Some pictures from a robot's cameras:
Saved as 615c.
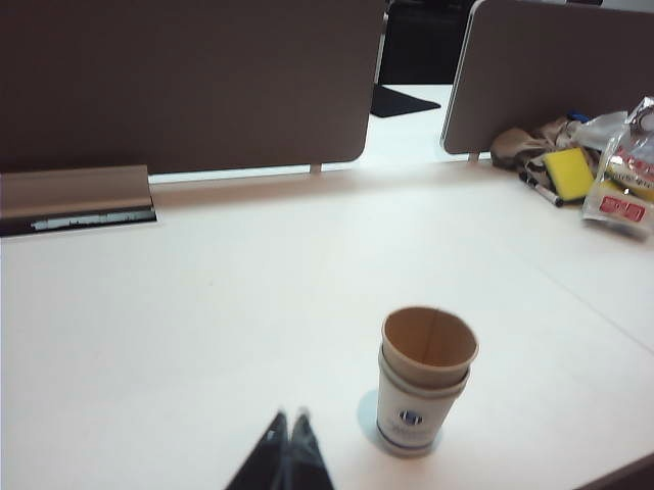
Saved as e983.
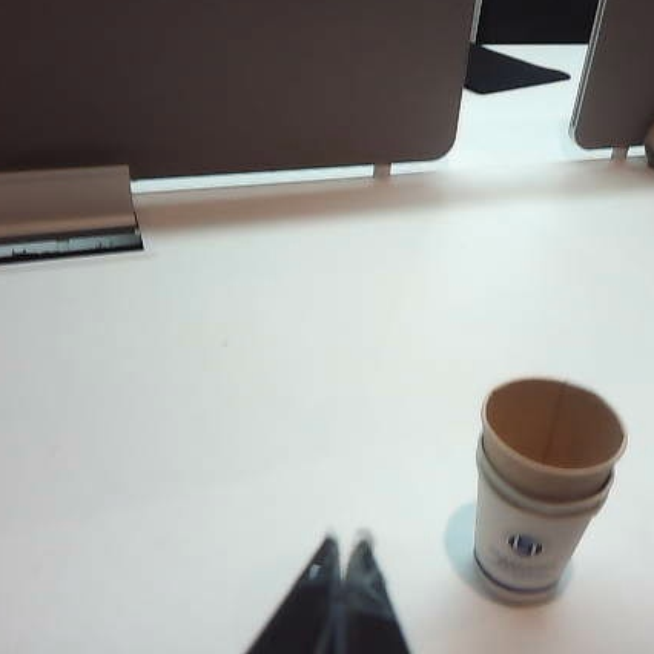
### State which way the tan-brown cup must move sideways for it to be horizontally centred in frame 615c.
Left

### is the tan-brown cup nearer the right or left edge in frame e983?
Right

